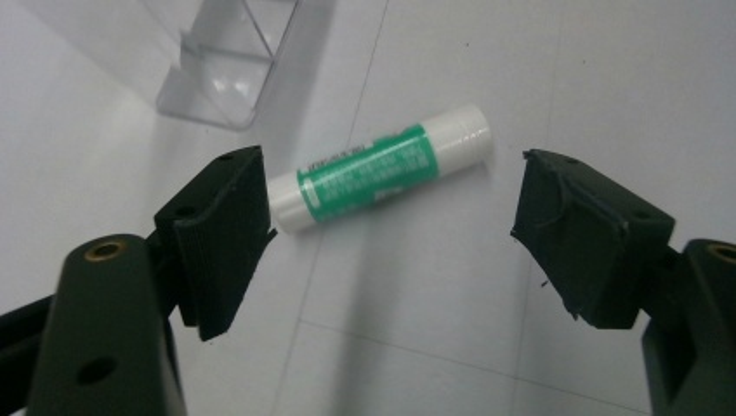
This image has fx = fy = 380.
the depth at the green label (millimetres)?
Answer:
The depth is 154 mm.
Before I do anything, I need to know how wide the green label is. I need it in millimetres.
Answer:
Around 23 mm, I'd say.
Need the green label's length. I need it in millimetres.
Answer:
56 mm, roughly.
